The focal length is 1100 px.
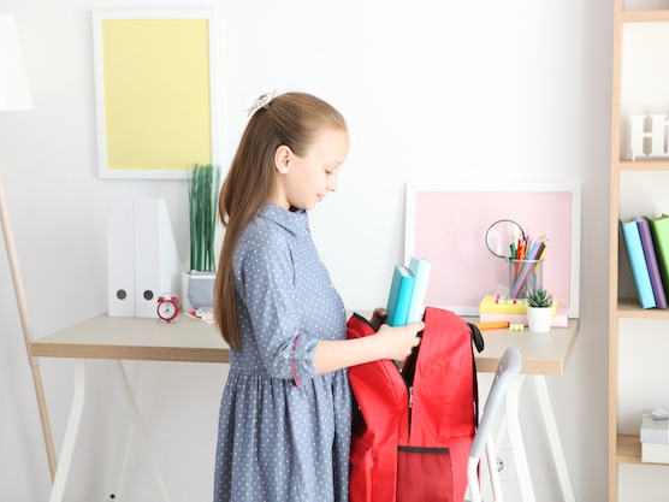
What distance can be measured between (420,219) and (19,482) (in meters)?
1.45

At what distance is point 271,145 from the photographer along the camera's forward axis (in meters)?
2.05

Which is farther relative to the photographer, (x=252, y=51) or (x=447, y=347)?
(x=252, y=51)

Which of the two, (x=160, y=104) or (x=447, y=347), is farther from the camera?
(x=160, y=104)

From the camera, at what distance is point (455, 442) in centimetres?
209

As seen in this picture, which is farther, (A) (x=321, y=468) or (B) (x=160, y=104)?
(B) (x=160, y=104)

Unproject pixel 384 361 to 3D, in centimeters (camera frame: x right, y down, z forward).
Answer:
(9, 21, 207)

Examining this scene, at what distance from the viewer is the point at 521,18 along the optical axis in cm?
272

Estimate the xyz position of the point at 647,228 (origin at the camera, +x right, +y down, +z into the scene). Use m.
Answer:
(0.72, -0.05, 2.54)

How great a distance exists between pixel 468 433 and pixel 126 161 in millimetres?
1348

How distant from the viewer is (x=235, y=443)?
6.96 feet

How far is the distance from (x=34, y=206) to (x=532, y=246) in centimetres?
141

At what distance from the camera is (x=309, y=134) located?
80.2 inches

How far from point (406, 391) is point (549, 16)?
1124mm

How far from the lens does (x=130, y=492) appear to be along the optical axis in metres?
3.15

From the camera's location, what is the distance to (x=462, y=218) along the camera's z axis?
2797 millimetres

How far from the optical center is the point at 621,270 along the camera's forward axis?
271 cm

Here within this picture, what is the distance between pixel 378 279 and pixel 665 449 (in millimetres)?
836

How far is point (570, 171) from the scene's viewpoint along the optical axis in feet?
8.98

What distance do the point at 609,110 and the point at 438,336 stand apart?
0.91 m

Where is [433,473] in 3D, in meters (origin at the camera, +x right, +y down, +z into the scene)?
(0.19, 0.42, 2.06)
